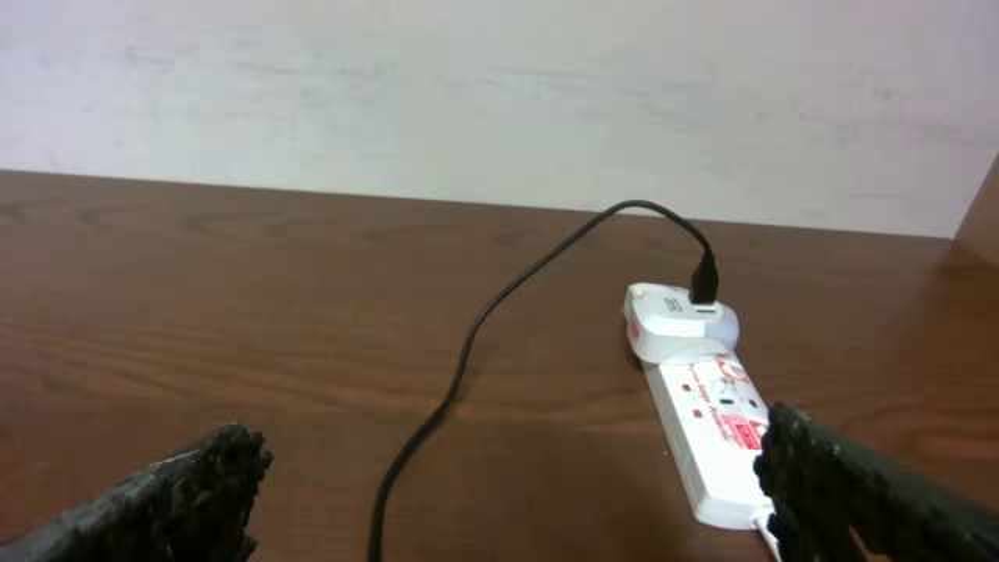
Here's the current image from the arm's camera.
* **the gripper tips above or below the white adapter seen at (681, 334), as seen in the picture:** below
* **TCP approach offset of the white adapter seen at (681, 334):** 21.5 cm
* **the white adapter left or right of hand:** right
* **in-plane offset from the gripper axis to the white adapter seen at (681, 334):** right 12.0 cm, down 9.9 cm
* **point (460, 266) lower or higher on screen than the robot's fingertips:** higher
